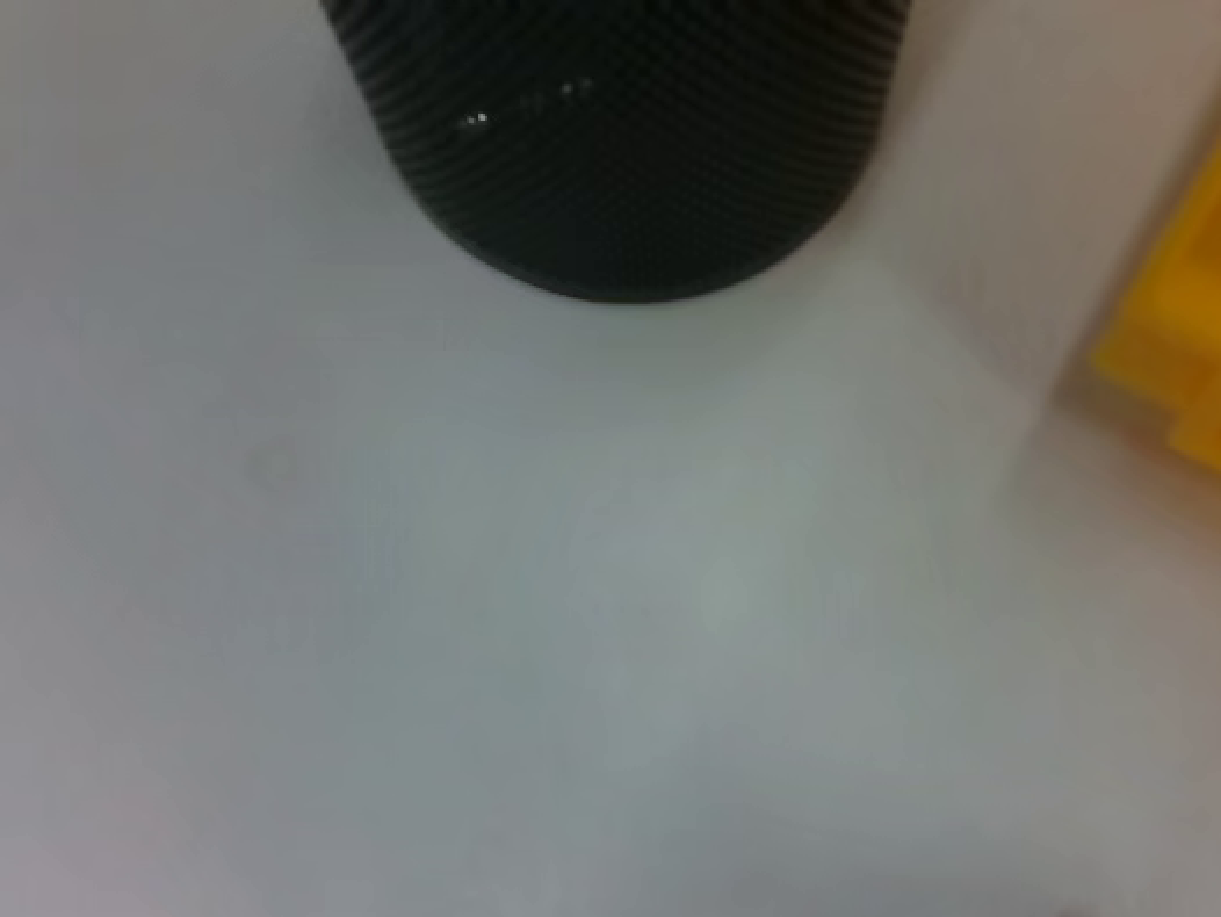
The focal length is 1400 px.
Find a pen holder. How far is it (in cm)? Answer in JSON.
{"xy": [616, 140], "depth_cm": 16.3}
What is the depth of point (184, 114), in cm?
21.3
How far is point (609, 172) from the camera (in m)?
0.172
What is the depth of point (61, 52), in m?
0.214
